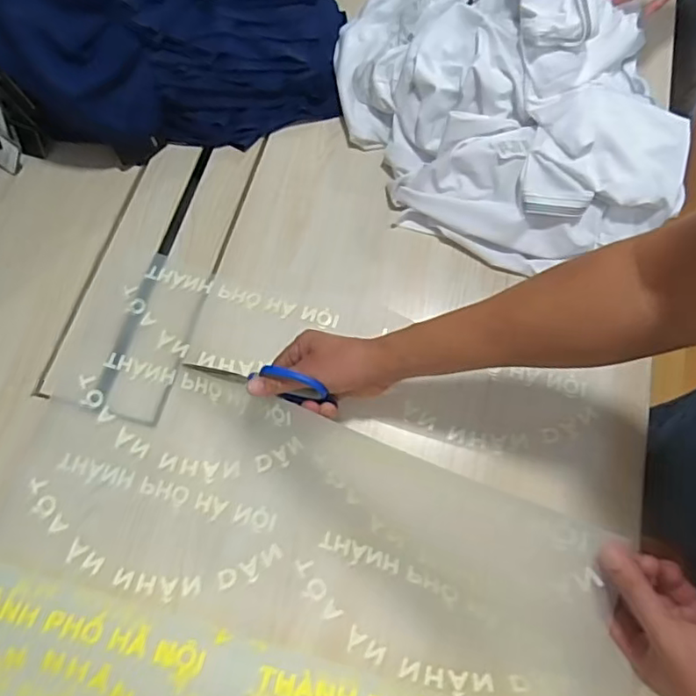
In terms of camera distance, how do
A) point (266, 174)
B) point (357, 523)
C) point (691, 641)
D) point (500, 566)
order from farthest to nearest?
1. point (266, 174)
2. point (357, 523)
3. point (500, 566)
4. point (691, 641)

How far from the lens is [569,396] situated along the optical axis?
641 mm

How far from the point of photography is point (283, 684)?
534mm

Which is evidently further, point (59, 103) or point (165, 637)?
point (59, 103)

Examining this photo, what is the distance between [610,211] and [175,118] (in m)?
0.557

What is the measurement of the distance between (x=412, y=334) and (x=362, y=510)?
0.600 ft

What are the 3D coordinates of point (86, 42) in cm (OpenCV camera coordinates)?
(-29.5, -34.7, 62.4)

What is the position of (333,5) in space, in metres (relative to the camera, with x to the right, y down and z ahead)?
(-0.021, -0.491, 0.768)

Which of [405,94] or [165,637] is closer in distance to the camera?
[165,637]

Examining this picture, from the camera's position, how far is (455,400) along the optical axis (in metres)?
0.650

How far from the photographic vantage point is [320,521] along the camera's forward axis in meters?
0.613

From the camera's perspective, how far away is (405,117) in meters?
0.683

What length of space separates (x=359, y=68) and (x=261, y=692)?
68.0 centimetres

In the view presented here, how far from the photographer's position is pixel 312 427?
59.0cm

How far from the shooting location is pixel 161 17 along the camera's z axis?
26.34 inches

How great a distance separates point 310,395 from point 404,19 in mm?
511

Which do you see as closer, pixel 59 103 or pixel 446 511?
pixel 446 511

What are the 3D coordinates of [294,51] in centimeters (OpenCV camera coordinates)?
(-7.1, -39.8, 72.8)

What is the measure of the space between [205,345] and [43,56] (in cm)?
36.2

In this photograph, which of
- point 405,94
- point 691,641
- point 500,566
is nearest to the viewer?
point 691,641

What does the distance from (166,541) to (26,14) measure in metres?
0.569

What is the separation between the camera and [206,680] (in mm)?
535

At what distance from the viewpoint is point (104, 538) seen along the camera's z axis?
625mm
